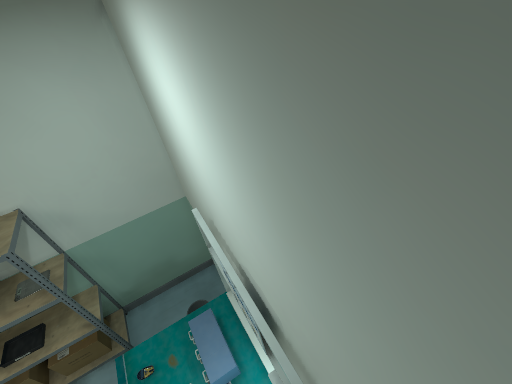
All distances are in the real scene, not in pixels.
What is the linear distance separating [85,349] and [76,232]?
106.4 centimetres

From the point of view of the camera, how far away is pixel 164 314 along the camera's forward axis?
8.926 feet

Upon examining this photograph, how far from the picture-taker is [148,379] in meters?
1.59

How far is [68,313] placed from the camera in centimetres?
222.2

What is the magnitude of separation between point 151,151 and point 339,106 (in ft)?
6.68

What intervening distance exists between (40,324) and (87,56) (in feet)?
7.08

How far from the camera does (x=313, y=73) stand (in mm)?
214

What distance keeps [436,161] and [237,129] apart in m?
0.32

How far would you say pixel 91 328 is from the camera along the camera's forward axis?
209.3cm

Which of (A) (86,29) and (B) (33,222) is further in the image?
(B) (33,222)

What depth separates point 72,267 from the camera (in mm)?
2200

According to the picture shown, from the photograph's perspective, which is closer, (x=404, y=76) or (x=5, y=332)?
(x=404, y=76)

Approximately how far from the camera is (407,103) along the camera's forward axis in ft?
0.51

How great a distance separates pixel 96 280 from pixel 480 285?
2864mm

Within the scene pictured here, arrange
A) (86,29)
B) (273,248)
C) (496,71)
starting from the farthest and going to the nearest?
(86,29) → (273,248) → (496,71)

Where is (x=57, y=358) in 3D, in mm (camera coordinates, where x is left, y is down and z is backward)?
(1687, 1415, -2185)

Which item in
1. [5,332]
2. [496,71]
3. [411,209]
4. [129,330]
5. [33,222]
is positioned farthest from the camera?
[129,330]

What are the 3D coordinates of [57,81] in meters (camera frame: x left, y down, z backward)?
(1.173, -0.653, -1.520)

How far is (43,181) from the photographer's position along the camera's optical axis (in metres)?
1.75

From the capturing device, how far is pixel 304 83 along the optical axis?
230mm

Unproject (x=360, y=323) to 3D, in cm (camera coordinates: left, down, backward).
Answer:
(-13.8, 17.4, -34.0)

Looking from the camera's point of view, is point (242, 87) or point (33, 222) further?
point (33, 222)

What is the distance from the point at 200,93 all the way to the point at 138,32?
21.17 inches
